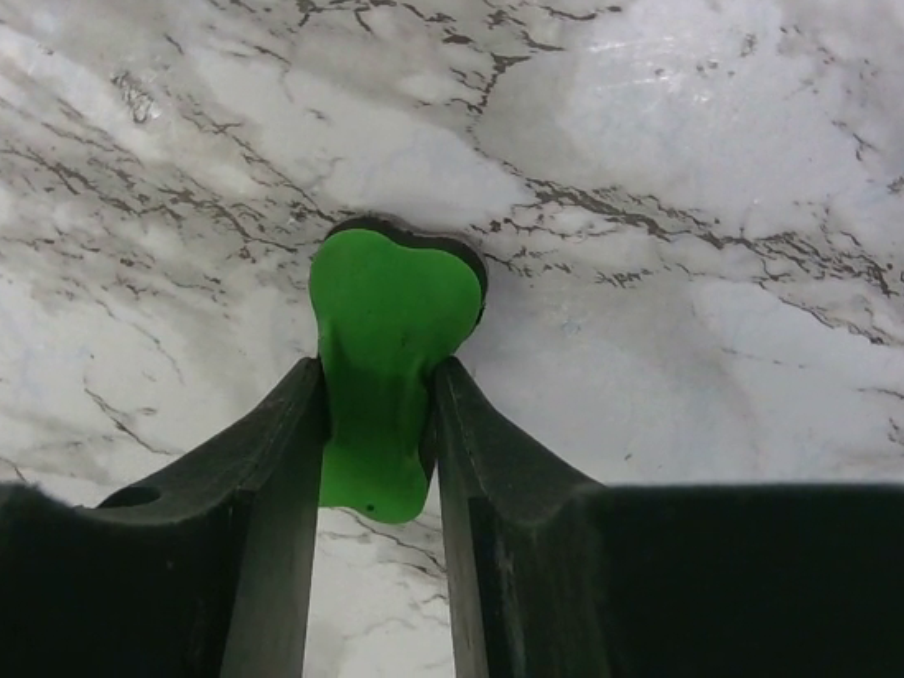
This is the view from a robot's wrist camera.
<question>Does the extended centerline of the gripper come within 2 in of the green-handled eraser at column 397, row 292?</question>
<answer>Yes</answer>
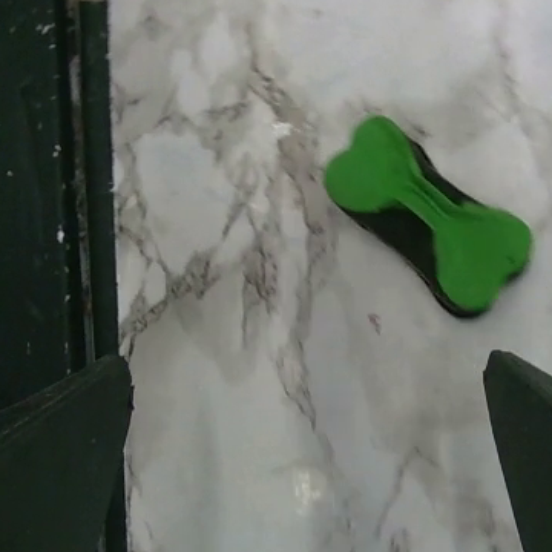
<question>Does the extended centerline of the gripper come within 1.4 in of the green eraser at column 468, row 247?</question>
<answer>No</answer>
